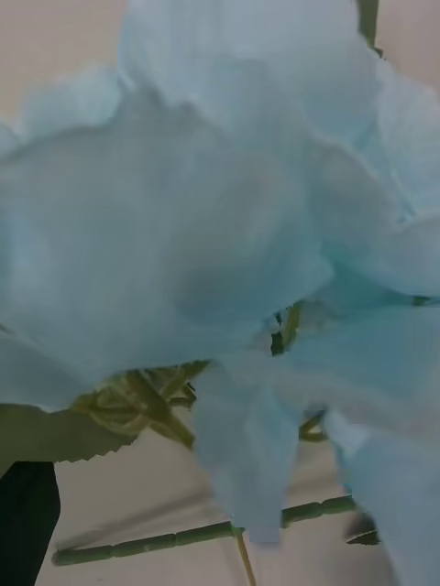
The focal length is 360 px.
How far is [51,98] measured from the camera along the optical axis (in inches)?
3.81

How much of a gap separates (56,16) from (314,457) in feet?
0.587

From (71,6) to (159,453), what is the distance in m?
0.155

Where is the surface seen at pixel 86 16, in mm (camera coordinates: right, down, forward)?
(-35, -73, 94)

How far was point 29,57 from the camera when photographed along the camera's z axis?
0.315 feet

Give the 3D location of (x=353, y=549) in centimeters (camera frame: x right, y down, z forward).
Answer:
(6.9, 13.2, 18.2)

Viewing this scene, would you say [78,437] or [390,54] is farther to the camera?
[78,437]

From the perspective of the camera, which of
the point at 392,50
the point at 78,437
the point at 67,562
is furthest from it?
the point at 67,562

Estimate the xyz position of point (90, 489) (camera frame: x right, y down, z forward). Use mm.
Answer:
(-56, 87, 157)

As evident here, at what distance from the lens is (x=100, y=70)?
0.315 feet

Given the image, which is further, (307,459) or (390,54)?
(307,459)

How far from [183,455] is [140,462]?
0.019 meters

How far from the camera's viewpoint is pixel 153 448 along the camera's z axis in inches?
5.89

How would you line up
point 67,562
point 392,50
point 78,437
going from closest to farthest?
1. point 392,50
2. point 78,437
3. point 67,562

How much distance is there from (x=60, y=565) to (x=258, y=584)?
0.334 feet

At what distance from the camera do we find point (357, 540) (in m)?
0.178

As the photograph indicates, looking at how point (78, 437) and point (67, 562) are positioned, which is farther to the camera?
point (67, 562)

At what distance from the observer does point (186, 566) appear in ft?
0.591

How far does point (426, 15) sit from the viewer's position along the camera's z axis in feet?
0.319

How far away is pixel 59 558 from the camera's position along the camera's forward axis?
0.563 feet

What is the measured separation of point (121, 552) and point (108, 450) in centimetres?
6.1

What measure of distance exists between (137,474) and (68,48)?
0.514 feet

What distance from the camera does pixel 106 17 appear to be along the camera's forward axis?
9.4 cm
